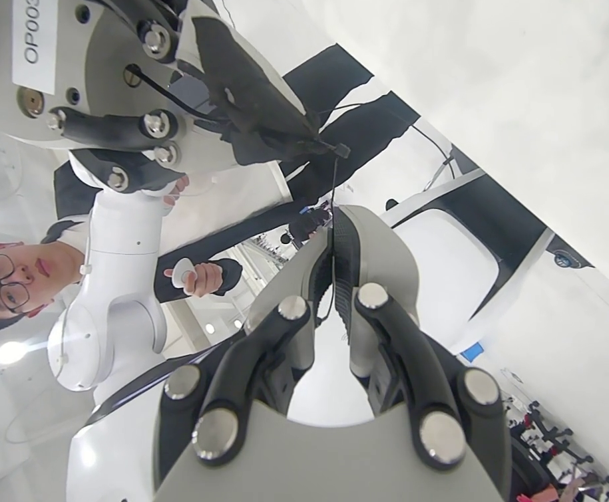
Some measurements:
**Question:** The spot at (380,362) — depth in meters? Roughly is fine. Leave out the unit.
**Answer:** 0.08

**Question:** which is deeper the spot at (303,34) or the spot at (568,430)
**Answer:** spot at (568,430)

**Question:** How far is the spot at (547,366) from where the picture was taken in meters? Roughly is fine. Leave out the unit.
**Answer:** 2.36

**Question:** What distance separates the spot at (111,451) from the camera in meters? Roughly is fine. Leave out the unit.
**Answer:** 0.37

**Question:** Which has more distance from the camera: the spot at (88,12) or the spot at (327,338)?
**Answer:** spot at (327,338)

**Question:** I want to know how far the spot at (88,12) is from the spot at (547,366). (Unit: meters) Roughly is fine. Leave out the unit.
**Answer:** 3.25

